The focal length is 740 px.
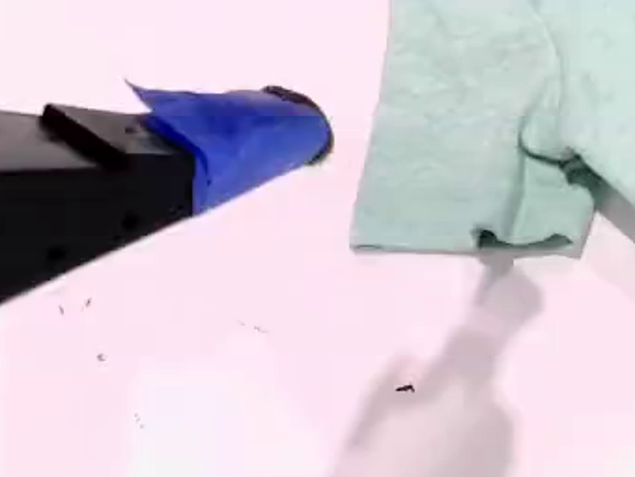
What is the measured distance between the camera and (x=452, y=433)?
0.526ft

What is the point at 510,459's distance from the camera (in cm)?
15.1

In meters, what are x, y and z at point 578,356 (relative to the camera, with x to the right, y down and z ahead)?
(0.052, 0.023, 0.144)

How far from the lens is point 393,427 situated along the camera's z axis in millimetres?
170

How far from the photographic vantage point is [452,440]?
16.0cm

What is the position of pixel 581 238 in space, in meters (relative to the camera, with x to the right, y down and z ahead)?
(0.053, 0.000, 0.144)

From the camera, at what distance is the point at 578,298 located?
146mm

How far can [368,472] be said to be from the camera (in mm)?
173

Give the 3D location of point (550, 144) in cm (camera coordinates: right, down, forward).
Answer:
(4.7, -1.9, 14.5)

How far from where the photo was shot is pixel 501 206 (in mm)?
150

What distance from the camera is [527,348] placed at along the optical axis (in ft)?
0.497

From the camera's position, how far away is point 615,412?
0.455 feet
